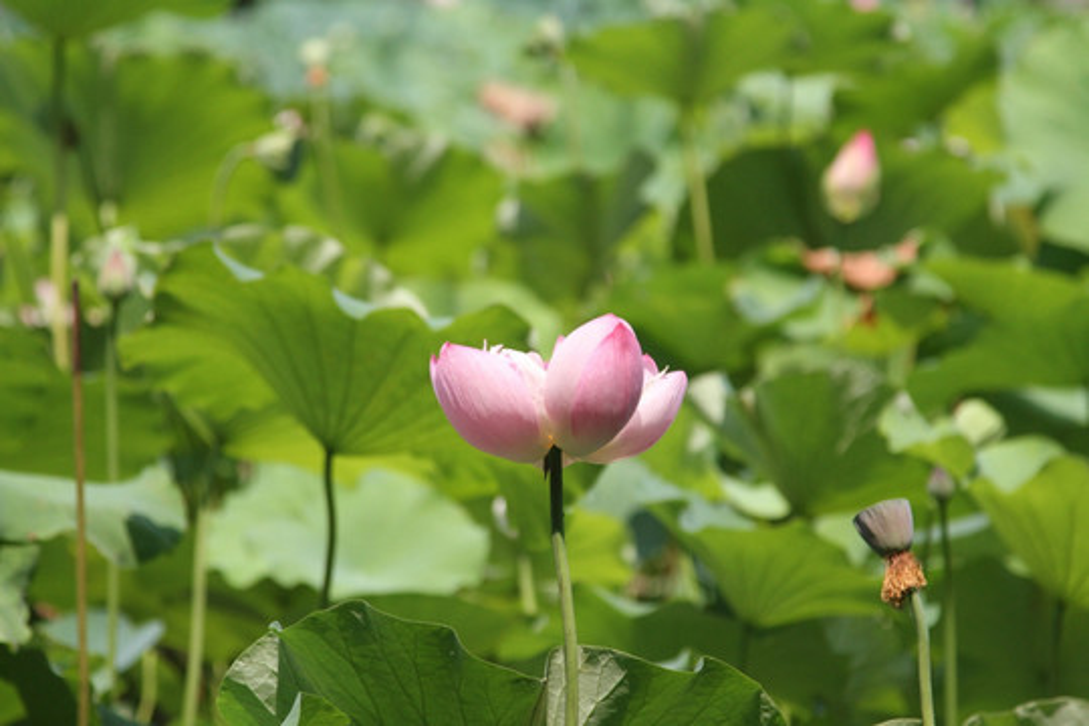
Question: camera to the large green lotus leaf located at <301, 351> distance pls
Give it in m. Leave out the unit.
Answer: 1.97

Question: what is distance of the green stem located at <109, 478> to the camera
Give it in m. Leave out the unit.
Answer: 2.13

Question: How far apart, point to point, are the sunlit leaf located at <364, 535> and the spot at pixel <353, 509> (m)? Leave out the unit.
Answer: 0.04

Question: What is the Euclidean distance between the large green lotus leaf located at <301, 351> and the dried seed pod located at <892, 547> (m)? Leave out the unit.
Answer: 0.63

